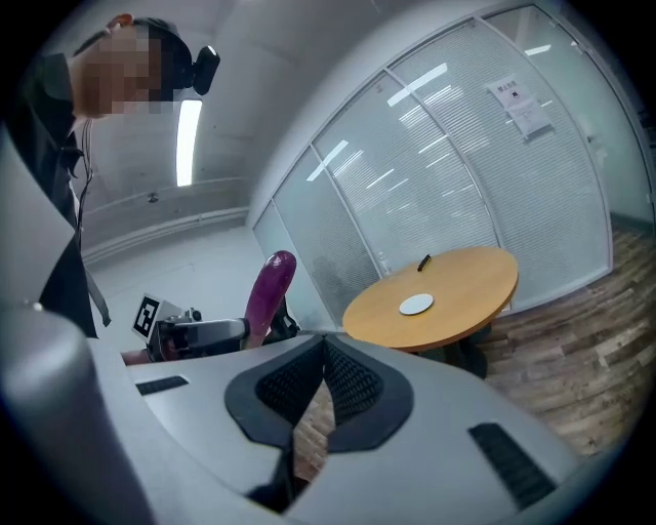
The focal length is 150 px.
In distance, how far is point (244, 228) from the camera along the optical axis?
3213 millimetres

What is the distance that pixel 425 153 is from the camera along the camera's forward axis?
0.933 m

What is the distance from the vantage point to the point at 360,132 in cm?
119.0

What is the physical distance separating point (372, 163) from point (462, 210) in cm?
84.7

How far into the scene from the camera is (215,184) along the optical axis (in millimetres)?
2713

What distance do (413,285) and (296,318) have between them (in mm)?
2810

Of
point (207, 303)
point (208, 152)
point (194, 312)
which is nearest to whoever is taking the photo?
point (194, 312)

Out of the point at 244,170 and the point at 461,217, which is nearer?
the point at 461,217

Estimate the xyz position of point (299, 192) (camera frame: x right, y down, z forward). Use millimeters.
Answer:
(-368, -895, 1932)

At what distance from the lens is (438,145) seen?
85.0 centimetres

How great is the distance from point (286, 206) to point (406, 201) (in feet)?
5.458

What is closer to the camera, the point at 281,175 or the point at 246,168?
the point at 281,175

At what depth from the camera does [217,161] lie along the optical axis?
7.427ft

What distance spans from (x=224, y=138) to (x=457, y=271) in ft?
11.253

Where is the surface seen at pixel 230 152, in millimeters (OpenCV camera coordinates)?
(-1796, -1986, 2234)

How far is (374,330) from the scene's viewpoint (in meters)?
0.604

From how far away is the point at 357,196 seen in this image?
144.5 centimetres
